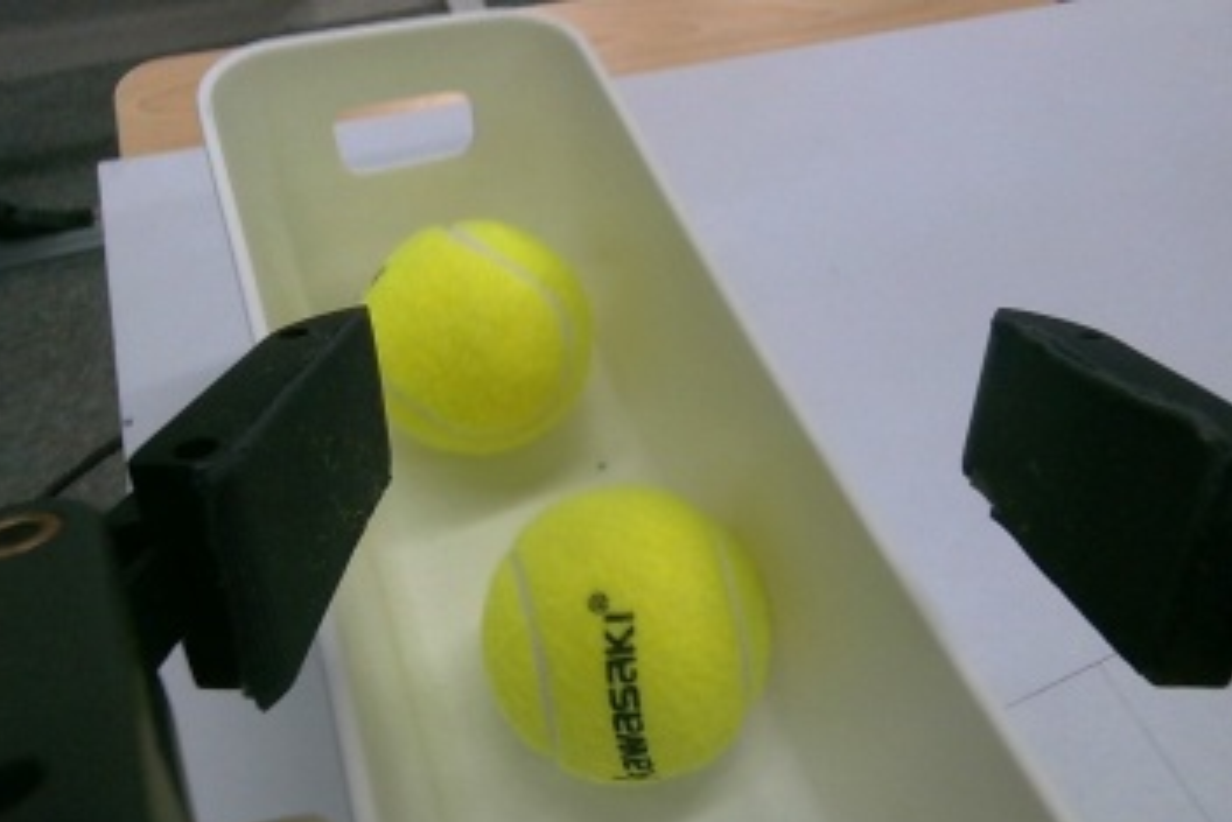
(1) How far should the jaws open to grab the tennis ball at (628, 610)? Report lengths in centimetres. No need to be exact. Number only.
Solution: 6
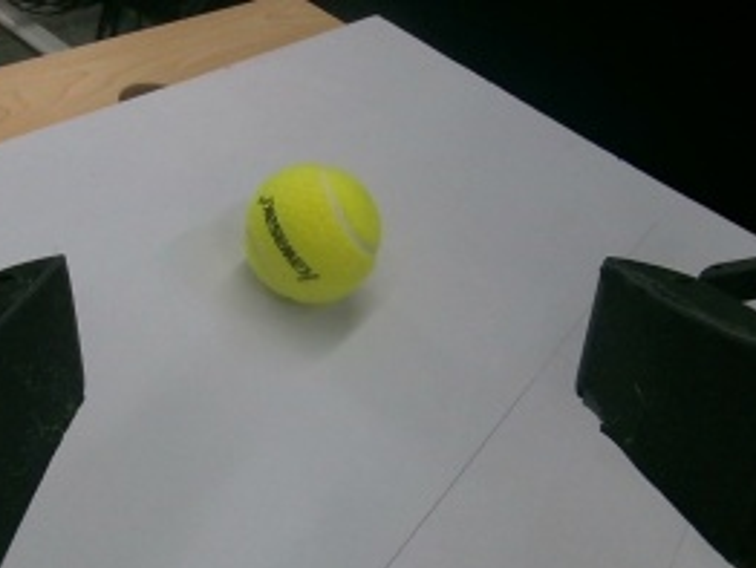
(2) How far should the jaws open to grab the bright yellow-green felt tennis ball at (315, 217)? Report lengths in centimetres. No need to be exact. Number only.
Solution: 6
